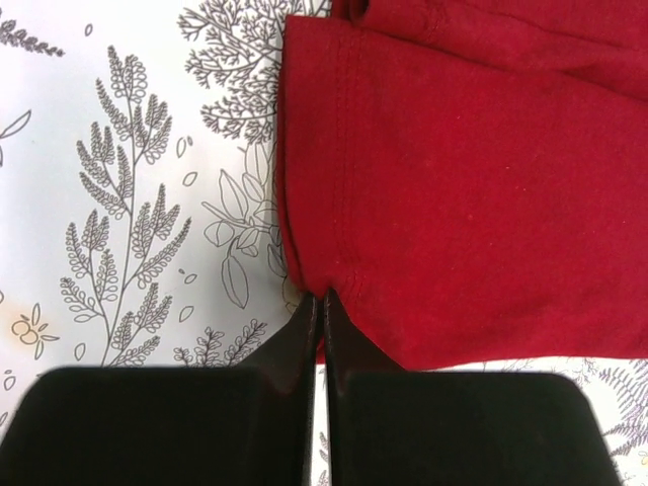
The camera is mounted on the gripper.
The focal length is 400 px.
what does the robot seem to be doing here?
it looks like it's handling fabric by its corner, maybe to fold or unfold it.
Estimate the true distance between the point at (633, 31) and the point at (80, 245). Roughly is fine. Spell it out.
two hundred eleven millimetres
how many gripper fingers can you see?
two
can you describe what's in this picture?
a piece of deep red fabric with stitching along one edge lies on a white surface printed with black line drawings of leaves and sprigs. two dark gripper fingers come in from the bottom, with their tips meeting at the fabric's lower left corner.
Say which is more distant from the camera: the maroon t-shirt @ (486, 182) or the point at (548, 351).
the point at (548, 351)
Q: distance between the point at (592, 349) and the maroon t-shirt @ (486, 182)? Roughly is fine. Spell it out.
one hundred twelve millimetres
